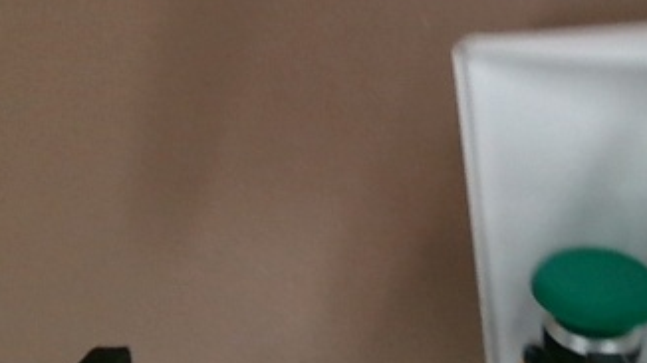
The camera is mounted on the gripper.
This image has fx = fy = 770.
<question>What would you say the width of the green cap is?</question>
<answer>Roughly 4.0 cm.</answer>
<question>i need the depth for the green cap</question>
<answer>Roughly 27.3 cm.</answer>
